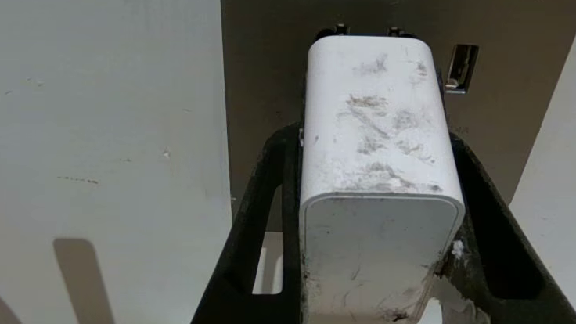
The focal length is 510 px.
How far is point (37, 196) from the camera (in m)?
0.162
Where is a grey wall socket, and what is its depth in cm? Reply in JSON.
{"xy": [523, 64], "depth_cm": 12.6}
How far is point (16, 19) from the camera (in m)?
0.127
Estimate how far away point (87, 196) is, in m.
0.162
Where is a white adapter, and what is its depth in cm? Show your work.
Location: (378, 104)
Endpoints: (300, 183), (459, 183)
Apparent size = 459 - 300 = 159 px
Physical size ≈ 3.0 cm
Depth = focal length × physical size / apparent size = 510 × 3.0 / 159 = 9.6 cm
